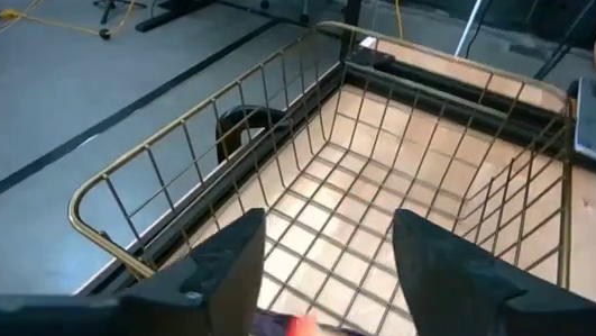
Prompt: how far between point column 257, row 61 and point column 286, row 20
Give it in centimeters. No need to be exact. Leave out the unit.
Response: 62

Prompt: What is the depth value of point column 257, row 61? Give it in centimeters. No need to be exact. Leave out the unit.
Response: 217

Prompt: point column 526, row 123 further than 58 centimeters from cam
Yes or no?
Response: No

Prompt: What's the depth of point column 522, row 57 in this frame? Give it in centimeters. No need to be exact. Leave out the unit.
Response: 244

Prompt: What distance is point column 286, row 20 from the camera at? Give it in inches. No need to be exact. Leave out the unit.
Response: 102

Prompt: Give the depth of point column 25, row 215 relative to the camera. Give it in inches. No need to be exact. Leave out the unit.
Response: 52

